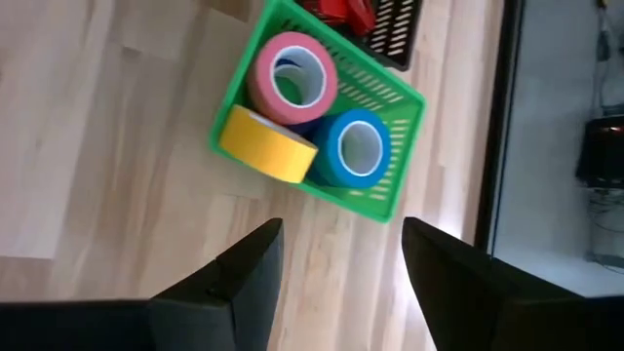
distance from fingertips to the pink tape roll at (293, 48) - 0.15 m
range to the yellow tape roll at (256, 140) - 0.18 m
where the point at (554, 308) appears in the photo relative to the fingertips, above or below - Below
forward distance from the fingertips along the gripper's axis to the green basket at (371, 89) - 0.18 m
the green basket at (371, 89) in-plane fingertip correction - Right 0.03 m, up 0.03 m
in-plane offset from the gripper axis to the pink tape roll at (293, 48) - Left 0.03 m, up 0.06 m
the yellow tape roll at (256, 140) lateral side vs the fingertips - Left
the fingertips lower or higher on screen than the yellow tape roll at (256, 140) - Lower
